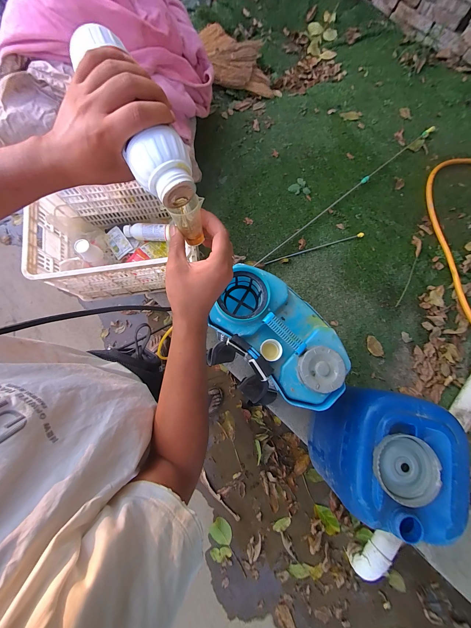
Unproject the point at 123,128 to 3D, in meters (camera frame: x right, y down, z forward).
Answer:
(-0.111, -0.185, 0.242)

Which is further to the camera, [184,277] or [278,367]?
[278,367]

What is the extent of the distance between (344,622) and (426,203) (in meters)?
2.004

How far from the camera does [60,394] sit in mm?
259

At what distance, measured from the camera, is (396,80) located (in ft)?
4.603

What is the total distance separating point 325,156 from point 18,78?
1.293 meters

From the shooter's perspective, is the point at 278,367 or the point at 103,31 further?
the point at 278,367

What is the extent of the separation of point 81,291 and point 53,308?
0.785m

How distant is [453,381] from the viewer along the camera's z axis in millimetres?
1061

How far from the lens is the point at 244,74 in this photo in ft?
4.336

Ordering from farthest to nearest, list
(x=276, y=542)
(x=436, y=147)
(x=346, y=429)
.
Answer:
(x=436, y=147) > (x=276, y=542) > (x=346, y=429)

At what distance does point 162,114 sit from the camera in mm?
251

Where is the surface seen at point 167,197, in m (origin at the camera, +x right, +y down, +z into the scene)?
(-0.075, -0.130, 0.272)

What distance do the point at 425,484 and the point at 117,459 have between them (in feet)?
2.052

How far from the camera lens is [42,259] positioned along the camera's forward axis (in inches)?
32.89

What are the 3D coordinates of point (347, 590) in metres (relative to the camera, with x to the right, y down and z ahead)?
(0.523, 1.294, 1.140)

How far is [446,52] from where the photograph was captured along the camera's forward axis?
55.64 inches

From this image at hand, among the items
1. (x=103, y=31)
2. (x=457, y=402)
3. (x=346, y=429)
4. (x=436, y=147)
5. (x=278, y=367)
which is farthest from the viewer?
(x=436, y=147)

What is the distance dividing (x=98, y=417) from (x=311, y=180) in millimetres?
1334

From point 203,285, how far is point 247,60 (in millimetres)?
1703

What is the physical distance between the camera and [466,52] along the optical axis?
136.7cm

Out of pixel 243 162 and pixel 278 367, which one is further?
pixel 243 162

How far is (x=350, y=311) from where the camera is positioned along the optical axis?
3.534 ft
